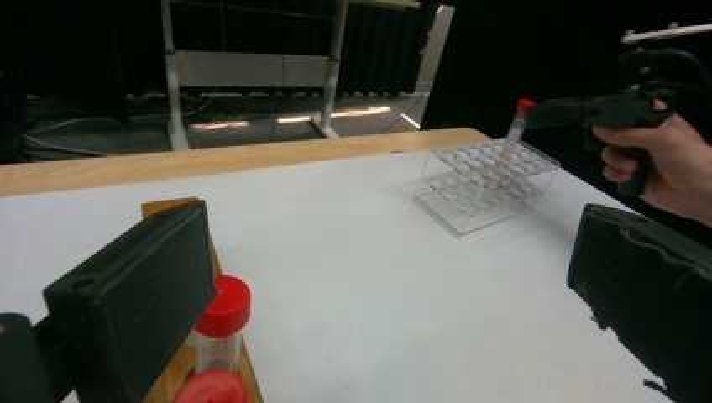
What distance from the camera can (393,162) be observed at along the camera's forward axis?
0.530 metres

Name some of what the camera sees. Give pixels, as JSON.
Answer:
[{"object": "rack", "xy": [489, 187]}]

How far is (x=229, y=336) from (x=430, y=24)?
9.060ft

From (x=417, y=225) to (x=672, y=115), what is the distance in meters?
0.265

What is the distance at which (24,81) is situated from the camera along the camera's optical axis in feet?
5.222

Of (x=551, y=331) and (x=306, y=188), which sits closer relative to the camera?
(x=551, y=331)

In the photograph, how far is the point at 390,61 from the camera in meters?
2.532

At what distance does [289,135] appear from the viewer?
6.289 ft

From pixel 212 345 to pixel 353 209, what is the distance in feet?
0.879

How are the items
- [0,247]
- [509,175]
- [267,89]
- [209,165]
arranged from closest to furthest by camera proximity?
[0,247]
[509,175]
[209,165]
[267,89]

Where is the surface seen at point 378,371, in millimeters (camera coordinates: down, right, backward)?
(121, 16, -260)

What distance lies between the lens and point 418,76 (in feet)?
9.249

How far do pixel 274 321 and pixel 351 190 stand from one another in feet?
0.685

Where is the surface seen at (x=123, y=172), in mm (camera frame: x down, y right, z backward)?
(-36, -274, -426)

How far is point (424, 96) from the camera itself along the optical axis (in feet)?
9.424

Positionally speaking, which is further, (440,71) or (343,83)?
(343,83)

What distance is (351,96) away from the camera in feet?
8.411

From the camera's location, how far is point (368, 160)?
1.703ft
